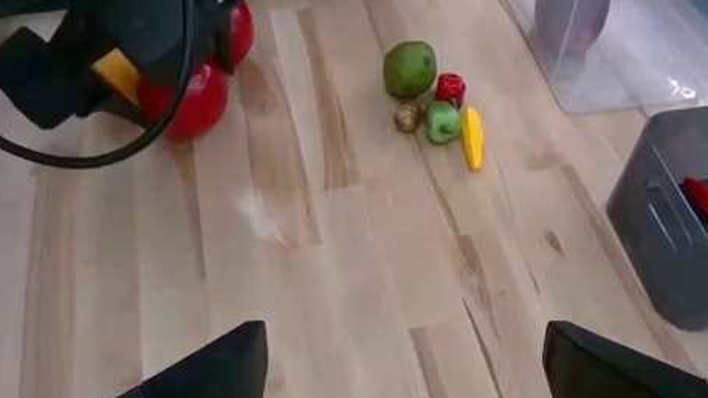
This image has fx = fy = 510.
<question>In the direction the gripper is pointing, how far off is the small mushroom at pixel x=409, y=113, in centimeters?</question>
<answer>Close to 34.7 cm.</answer>
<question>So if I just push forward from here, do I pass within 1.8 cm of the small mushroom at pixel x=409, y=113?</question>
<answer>no</answer>
